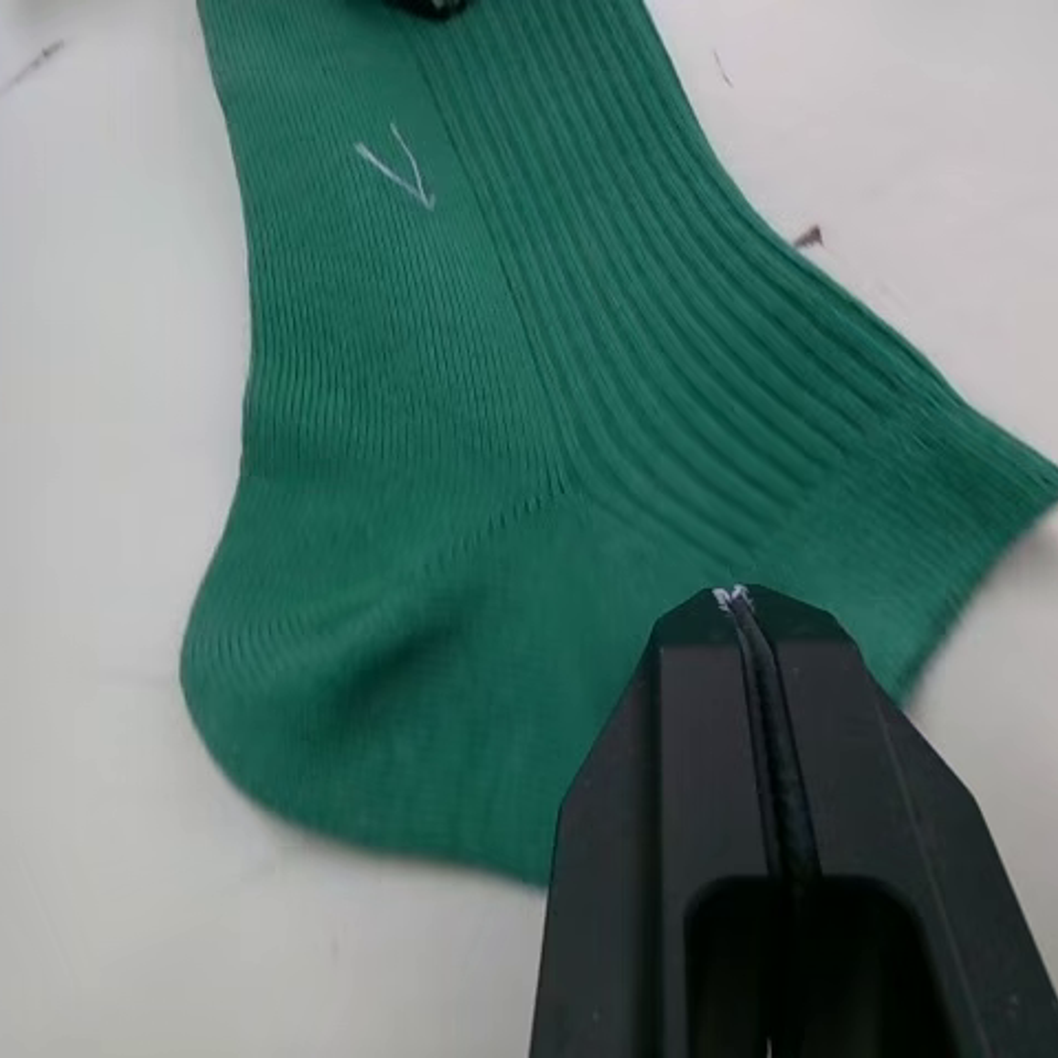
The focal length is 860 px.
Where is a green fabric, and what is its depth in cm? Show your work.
Position in the image: (558, 397)
Endpoints: (245, 431), (1031, 452)
Span in pixels = √((1031 − 245)² + (452 − 431)²) = 786 px
Physical span ≈ 10.1 cm
Distance from the camera = focal length × physical span / span in pixels = 860 × 10.1 / 786 = 11.1 cm
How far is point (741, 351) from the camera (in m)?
0.120
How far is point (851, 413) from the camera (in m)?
0.112
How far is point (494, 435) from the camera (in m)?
0.115
